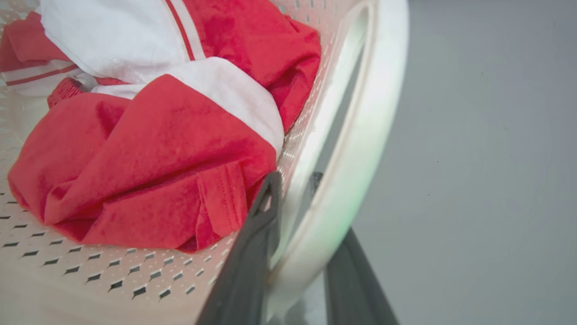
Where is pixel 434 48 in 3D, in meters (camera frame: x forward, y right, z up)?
(0.432, 0.250, 0.197)

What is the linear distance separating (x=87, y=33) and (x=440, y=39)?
49.4cm

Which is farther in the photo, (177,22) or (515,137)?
(515,137)

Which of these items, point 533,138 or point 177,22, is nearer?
point 177,22

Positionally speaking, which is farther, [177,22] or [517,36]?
[517,36]

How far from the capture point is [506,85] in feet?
1.419

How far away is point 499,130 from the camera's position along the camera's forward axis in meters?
0.428

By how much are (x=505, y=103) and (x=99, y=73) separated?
57.8 cm

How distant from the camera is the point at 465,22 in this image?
0.436 metres

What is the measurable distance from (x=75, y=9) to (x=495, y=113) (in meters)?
0.573

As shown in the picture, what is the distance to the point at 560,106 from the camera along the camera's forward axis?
0.434 metres

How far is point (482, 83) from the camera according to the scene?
43.2cm

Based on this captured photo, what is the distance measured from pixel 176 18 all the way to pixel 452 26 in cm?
46.4

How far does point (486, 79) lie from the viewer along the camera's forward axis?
0.432 metres

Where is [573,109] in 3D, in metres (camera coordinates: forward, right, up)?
(0.434, 0.519, 0.097)

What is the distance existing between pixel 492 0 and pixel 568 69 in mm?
190

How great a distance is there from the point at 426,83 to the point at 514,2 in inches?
9.23

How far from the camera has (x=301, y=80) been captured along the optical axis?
0.204 m

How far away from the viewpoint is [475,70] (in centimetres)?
43.3

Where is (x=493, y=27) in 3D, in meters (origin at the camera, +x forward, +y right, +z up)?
(0.436, 0.364, 0.240)

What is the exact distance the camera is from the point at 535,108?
432 millimetres
